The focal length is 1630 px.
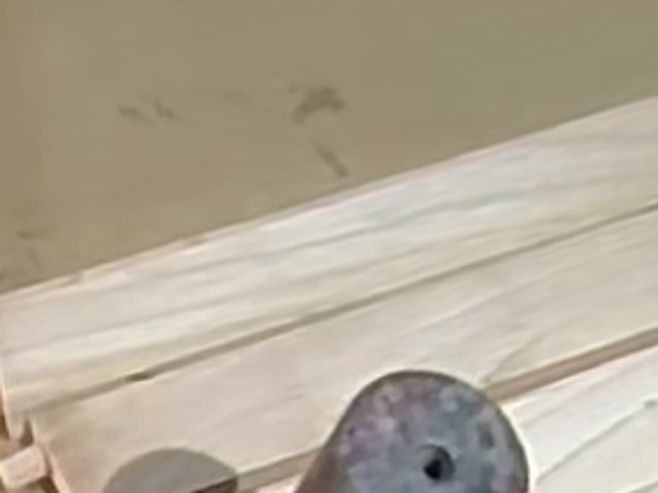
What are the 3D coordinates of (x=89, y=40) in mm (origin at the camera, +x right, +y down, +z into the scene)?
(-92, -79, 620)

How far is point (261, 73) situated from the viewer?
617 mm

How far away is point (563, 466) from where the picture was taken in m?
0.509

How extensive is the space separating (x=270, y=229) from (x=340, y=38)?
4.53 inches

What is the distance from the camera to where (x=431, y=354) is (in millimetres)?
528

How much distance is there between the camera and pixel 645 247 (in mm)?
553

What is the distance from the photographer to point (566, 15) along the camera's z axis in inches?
25.95

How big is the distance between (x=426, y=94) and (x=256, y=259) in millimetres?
121

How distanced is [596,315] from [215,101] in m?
0.165

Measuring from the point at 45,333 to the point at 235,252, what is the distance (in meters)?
0.069

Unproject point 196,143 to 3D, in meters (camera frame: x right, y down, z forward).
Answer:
(-0.049, -0.038, 0.594)

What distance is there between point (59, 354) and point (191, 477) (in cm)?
5.9

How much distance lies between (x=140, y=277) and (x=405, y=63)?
0.512 feet

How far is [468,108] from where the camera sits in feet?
2.051

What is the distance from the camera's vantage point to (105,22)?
2.054 feet

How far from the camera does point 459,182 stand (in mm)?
566

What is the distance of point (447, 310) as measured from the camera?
0.535 metres

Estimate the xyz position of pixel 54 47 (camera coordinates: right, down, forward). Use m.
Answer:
(-0.105, -0.076, 0.618)
